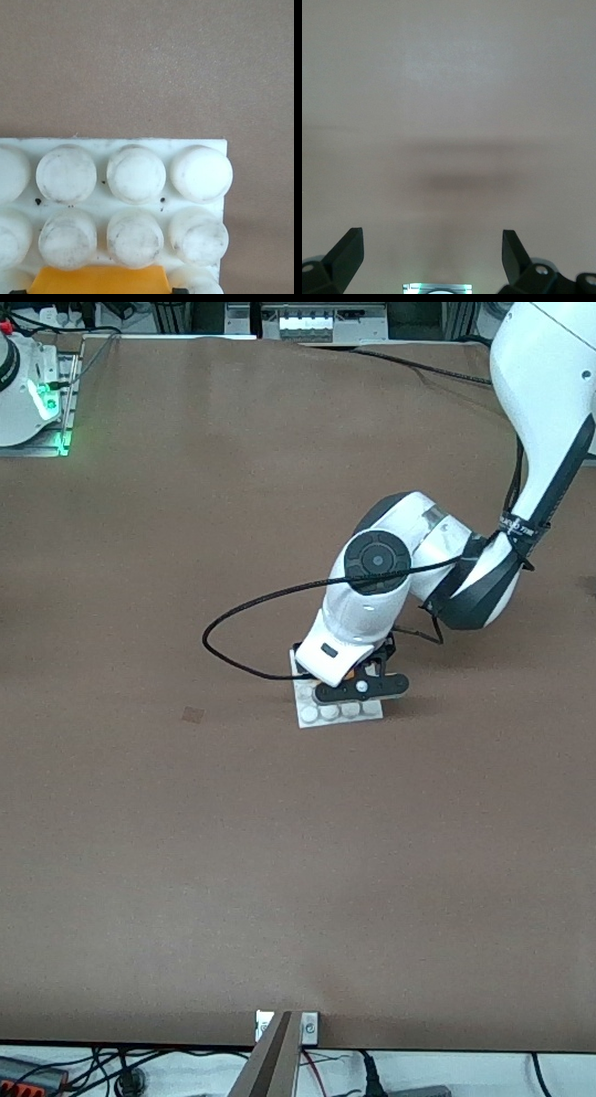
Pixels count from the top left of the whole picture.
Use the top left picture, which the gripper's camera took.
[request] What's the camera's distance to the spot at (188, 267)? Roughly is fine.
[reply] Looks like 17 centimeters.
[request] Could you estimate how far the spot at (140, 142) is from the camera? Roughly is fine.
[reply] About 18 centimeters from the camera.
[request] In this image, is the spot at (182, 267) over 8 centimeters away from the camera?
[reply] yes
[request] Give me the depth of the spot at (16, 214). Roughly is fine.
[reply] Estimated at 16 centimeters.
